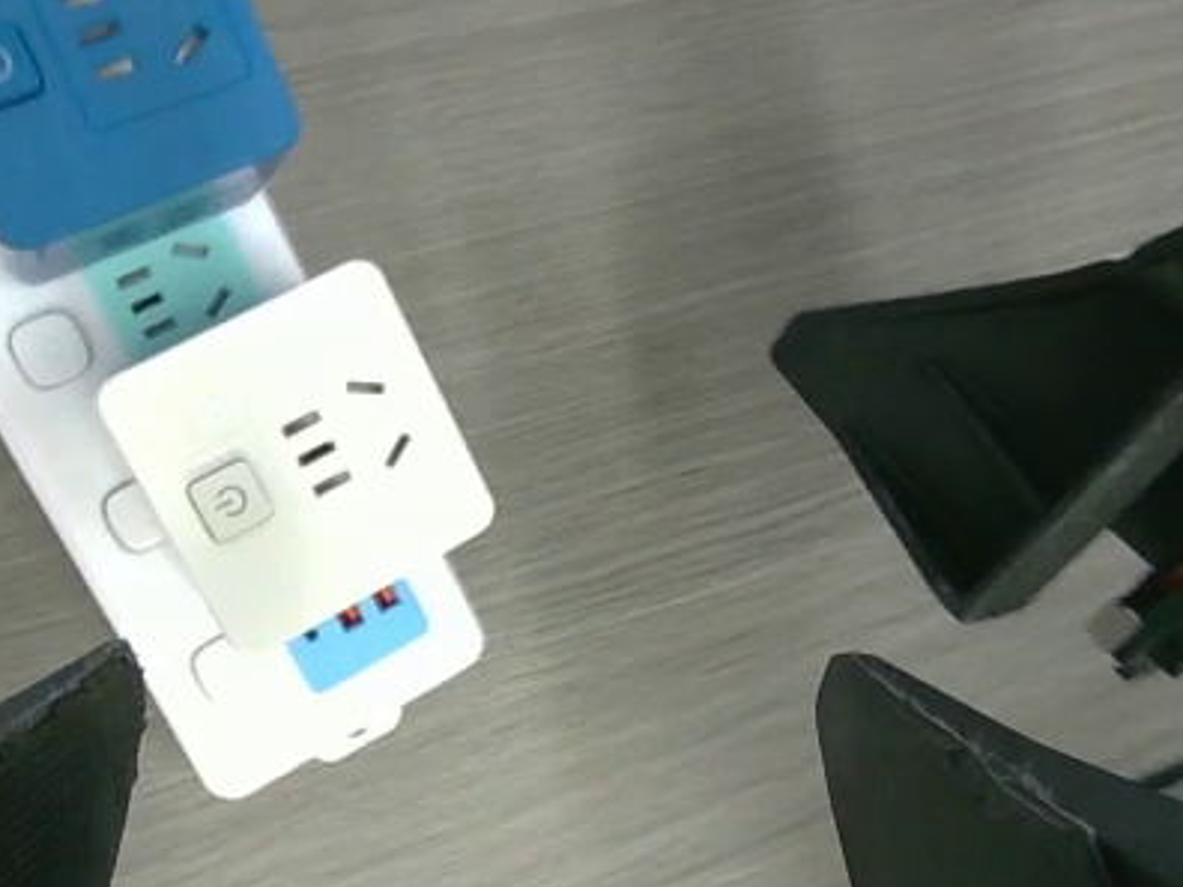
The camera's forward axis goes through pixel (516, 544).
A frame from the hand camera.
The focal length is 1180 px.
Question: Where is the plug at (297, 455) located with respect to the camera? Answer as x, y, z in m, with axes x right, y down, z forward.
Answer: [-0.041, -0.017, 0.222]

